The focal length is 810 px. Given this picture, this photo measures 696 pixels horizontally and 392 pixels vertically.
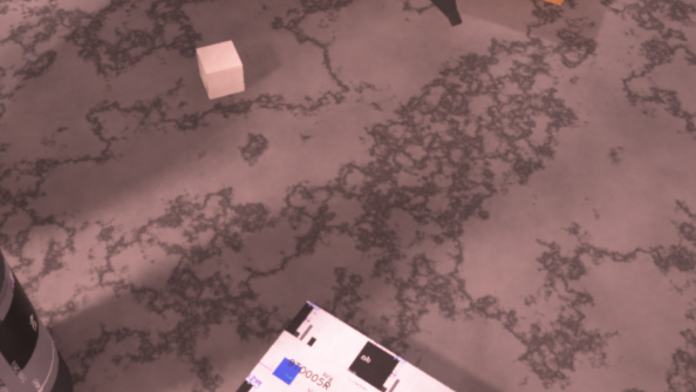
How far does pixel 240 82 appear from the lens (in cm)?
69.0

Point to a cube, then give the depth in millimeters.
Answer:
(220, 69), 670 millimeters

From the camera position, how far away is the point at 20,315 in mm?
435

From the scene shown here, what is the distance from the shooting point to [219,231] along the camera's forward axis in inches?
24.13

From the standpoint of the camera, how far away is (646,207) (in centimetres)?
64.4

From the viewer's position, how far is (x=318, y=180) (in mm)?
646

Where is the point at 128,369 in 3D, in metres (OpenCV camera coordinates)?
(-0.149, 0.117, 0.545)

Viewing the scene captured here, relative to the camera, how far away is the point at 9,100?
2.234 feet

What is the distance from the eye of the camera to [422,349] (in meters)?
0.563

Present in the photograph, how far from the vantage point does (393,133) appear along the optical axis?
0.678 meters

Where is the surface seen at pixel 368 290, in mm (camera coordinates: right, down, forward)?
(15, 69, 589)
